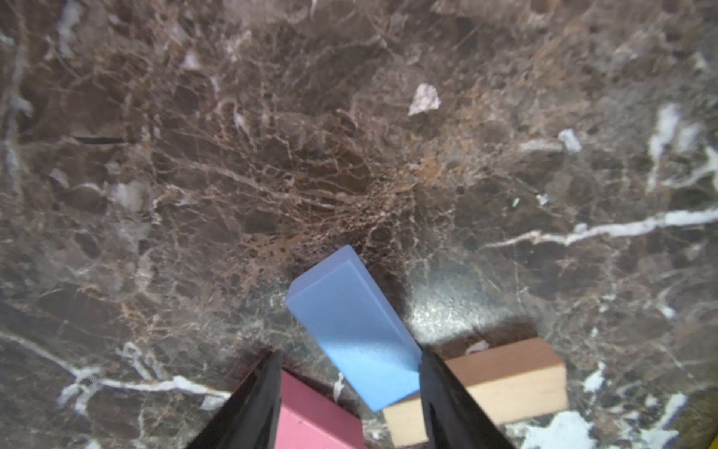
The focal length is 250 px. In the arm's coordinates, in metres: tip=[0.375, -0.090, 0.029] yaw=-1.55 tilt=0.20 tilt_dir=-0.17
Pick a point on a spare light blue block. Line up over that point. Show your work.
Spare light blue block: at (350, 326)
Spot straight below the gripper: (351, 364)
Offset right in the image ≈ 0.000 m
Offset up in the image ≈ 0.016 m
Image right, in the arm's axes = (cos(yaw), sin(yaw)) = (cos(-1.55), sin(-1.55)) = (0.021, -1.000)
Image up, in the arm's axes = (-sin(yaw), cos(yaw)) = (1.000, 0.021)
Move = offset right * image right + offset up * image up = 0.000 * (0.021, -1.000) + 0.016 * (1.000, 0.021) = (0.016, 0.000) m
New position = tip + move = (0.375, -0.090) + (0.016, 0.000) = (0.391, -0.090) m
Distance to move = sqrt(0.016^2 + 0.000^2) = 0.016 m
Lined up before moving (within 0.02 m)? 0.016 < 0.02, so yes
